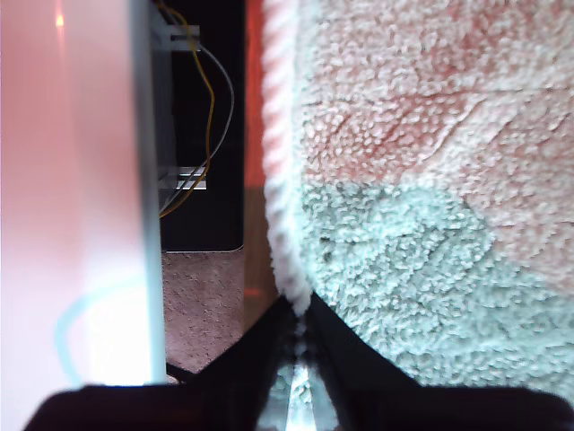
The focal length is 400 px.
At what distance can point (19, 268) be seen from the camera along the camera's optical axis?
12.5 centimetres

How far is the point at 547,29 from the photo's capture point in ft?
0.39

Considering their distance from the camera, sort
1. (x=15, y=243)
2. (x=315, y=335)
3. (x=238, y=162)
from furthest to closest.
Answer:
(x=238, y=162) → (x=15, y=243) → (x=315, y=335)

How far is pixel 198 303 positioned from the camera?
1023 millimetres

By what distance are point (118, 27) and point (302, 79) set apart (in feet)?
0.18

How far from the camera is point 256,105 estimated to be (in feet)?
0.39

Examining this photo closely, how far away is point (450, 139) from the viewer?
121 millimetres

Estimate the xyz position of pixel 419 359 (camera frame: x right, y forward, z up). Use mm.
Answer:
(44, 141, -49)

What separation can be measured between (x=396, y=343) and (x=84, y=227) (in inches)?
4.25

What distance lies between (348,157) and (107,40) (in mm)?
77

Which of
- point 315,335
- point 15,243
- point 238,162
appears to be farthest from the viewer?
point 238,162

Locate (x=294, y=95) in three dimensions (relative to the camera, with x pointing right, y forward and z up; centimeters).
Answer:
(0.0, 11.7, 3.5)

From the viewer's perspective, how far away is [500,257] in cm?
13.1

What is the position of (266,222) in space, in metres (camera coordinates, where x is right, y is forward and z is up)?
(-0.008, 0.125, -0.001)

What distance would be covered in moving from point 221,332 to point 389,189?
1.00 m

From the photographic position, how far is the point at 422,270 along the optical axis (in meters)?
0.13

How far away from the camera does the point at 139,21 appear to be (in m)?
0.12

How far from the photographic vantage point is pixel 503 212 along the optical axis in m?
0.13

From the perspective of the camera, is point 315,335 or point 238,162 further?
point 238,162

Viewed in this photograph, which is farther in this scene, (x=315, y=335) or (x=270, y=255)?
(x=270, y=255)

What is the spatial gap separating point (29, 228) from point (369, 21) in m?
0.12

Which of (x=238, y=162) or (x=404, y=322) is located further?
(x=238, y=162)

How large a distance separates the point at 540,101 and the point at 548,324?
73 mm
